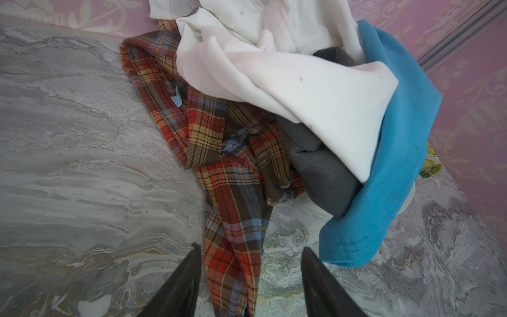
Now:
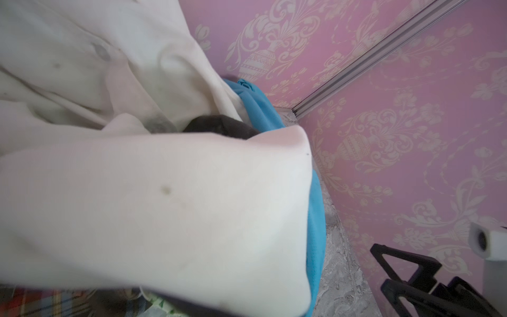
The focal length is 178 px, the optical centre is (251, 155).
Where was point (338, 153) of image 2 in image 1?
[461, 128]
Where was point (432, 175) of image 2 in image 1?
out of view
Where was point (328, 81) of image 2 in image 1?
[437, 44]
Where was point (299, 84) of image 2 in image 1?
hidden
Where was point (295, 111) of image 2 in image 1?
hidden
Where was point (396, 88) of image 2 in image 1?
out of view
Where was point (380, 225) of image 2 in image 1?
out of view
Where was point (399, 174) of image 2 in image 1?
out of view
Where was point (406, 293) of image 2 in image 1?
moved
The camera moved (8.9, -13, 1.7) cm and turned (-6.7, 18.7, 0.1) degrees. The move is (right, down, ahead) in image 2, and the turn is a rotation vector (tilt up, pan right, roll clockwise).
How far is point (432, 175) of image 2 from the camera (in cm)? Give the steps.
Same point in image 1: out of view, so can't triangulate
Depth ~ 45.9 cm
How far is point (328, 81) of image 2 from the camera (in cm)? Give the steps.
Same point in image 1: (437, 44)
Lens distortion: small, but non-square pixels can throw off triangulation
Depth ~ 58.5 cm
